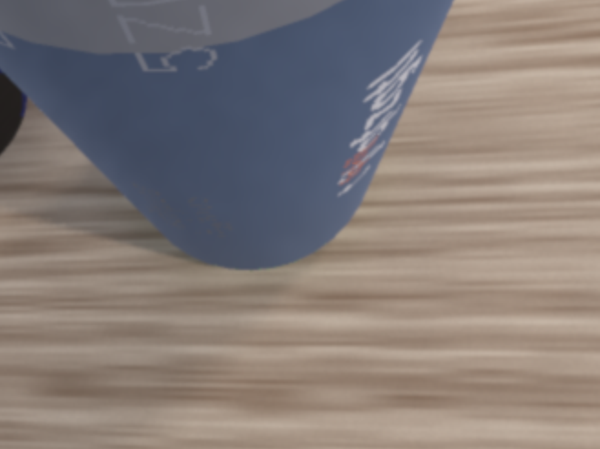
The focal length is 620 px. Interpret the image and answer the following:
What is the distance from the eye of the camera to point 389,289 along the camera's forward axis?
0.137m

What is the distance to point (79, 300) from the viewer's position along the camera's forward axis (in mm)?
134

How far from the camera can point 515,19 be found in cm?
15.1

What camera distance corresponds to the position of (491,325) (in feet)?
0.446

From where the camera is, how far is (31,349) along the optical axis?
0.432 ft

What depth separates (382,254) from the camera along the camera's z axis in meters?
0.138

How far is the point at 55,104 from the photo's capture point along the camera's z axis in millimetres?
52

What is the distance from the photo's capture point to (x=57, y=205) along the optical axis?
0.139 metres

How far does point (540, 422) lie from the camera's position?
13.2 cm
